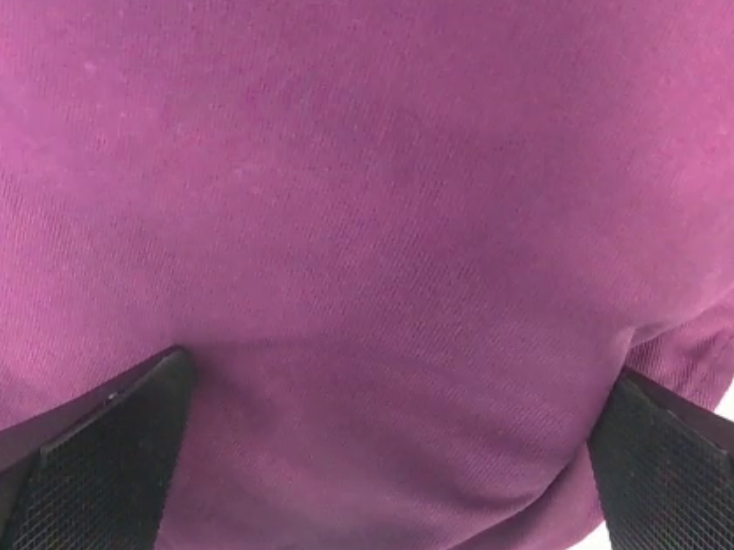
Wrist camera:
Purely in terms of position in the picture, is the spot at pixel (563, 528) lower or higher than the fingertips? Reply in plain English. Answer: The spot at pixel (563, 528) is lower in the picture.
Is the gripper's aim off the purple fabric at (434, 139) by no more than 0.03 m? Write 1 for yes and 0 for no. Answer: 0
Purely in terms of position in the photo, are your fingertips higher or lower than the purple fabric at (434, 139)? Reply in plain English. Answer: The fingertips are lower in the photo.
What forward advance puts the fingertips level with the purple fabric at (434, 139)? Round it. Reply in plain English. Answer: Counting only the direction the gripper points, the purple fabric at (434, 139) is ahead of the jaw tips by 1 cm.
